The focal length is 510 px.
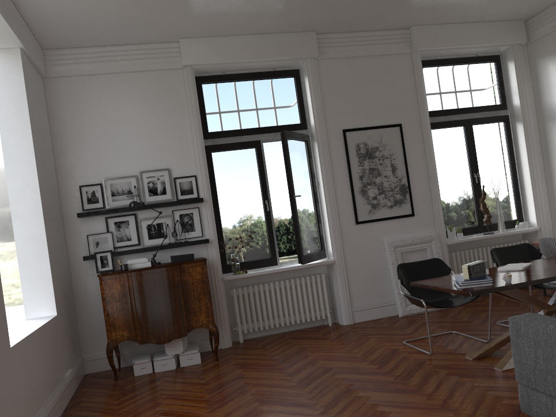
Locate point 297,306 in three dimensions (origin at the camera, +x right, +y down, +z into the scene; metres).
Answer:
(0.27, 1.34, 6.92)

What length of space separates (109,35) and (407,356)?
497cm

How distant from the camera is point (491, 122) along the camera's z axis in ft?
25.9

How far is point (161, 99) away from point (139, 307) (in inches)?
104

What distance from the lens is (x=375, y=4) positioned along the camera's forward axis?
20.8ft

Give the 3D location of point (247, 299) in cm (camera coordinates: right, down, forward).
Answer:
(-41, 122, 677)

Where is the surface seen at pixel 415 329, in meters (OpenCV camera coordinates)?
(1.67, 1.46, 6.14)

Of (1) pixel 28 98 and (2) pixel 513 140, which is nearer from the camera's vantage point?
(1) pixel 28 98

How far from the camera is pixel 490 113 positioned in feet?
26.0

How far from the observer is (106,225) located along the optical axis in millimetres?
6300

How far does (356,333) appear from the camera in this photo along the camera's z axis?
633 centimetres

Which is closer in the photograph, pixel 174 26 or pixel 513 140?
pixel 174 26

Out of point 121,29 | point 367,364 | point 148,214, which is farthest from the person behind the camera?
point 148,214

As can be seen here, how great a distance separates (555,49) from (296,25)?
3752mm

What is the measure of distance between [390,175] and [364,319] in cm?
204

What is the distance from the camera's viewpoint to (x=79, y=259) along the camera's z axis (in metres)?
6.24

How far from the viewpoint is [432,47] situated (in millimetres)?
7312

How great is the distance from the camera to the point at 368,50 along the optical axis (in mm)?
7213

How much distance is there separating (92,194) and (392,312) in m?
4.27

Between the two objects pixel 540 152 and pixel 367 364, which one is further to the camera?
pixel 540 152

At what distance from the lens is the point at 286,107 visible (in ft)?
23.7

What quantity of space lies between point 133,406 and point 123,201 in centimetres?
262

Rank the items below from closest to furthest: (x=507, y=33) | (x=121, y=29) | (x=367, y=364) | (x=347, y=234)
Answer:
(x=367, y=364), (x=121, y=29), (x=347, y=234), (x=507, y=33)
